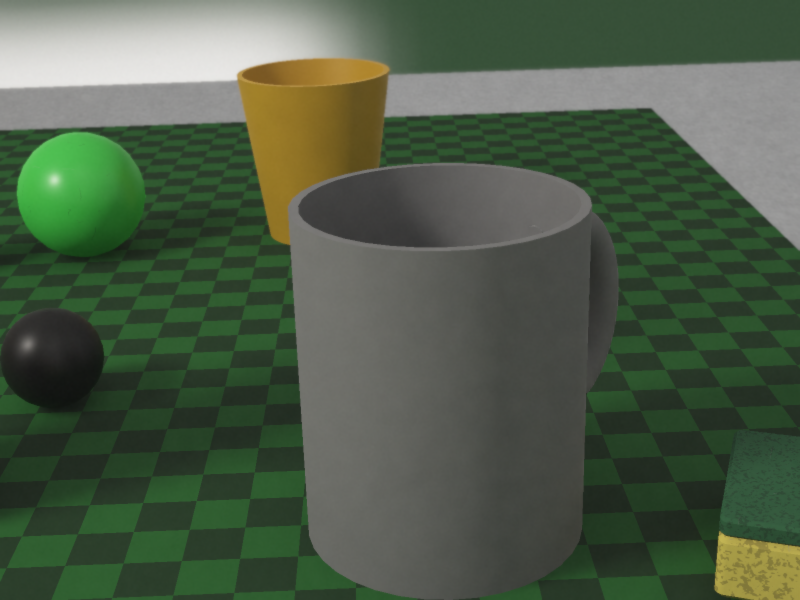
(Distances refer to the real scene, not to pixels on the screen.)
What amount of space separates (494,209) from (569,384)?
0.074 meters

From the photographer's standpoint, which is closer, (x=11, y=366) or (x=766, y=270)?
(x=11, y=366)

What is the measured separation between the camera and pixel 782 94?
14.029ft

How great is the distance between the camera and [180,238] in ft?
2.244

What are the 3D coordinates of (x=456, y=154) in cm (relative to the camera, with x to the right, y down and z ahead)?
(3.9, -10.1, 84.2)

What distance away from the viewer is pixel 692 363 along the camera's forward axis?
50.7cm

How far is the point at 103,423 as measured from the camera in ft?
1.543

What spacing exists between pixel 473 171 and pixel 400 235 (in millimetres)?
33

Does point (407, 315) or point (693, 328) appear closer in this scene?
point (407, 315)

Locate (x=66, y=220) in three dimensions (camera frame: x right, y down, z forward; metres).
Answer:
(-0.172, -0.041, 0.622)

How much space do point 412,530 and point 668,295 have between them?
0.272 meters

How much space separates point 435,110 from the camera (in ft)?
13.761

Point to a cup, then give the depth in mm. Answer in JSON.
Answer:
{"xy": [311, 125], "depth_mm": 629}

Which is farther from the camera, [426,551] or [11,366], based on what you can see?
[11,366]

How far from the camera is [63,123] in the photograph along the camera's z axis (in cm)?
417.0

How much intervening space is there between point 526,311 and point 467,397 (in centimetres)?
2.9

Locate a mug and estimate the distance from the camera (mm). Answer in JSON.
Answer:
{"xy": [447, 371], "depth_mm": 330}

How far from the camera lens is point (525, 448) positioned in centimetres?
34.5

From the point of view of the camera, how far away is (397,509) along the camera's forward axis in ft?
1.142
